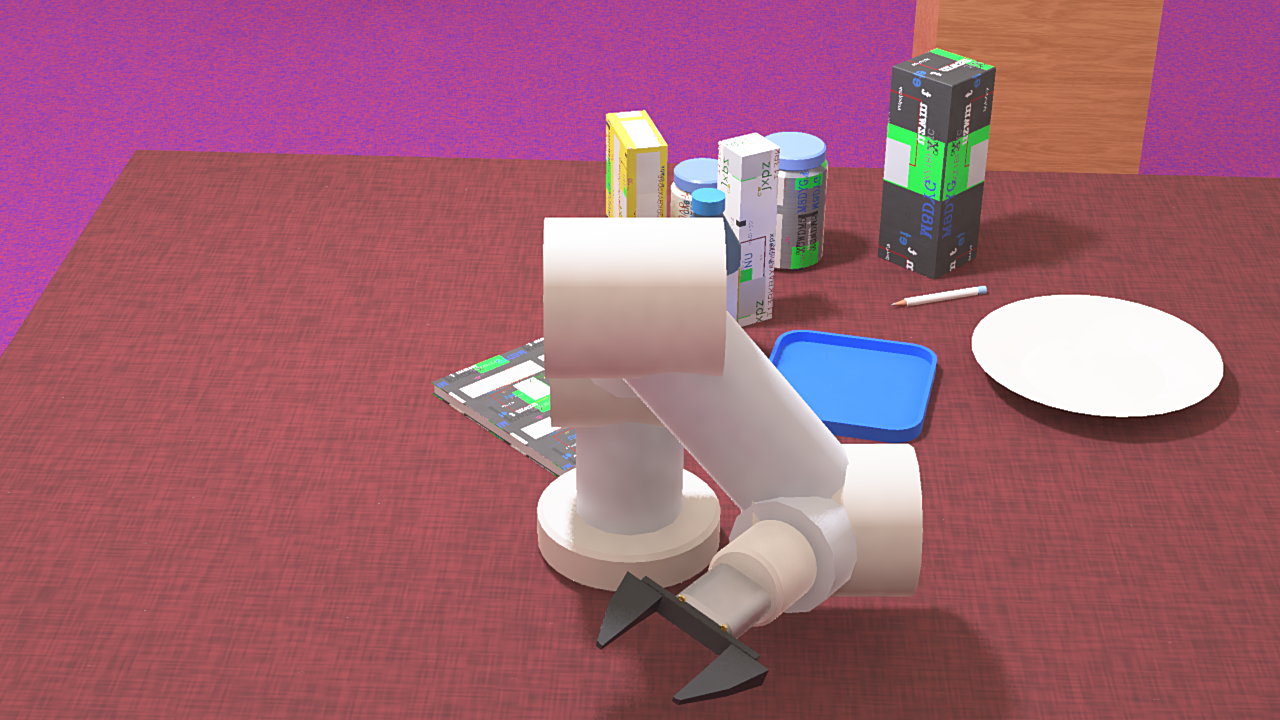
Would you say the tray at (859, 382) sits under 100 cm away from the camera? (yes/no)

no

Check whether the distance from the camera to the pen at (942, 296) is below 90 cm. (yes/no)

no

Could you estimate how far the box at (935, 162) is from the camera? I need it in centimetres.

about 189 cm

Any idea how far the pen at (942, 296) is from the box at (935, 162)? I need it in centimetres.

about 13 cm

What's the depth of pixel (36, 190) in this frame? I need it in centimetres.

about 371 cm

